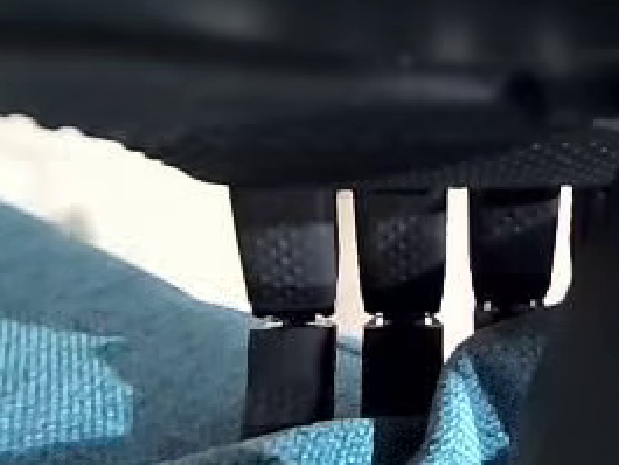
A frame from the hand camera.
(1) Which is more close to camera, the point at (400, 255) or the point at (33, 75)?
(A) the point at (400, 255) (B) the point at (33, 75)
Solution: (B) the point at (33, 75)
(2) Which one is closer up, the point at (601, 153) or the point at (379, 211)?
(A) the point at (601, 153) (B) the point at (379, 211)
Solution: (A) the point at (601, 153)
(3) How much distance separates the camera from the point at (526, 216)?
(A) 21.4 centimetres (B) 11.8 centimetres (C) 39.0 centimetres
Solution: (B) 11.8 centimetres
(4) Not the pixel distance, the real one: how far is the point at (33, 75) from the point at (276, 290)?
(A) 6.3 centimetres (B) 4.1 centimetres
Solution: (A) 6.3 centimetres
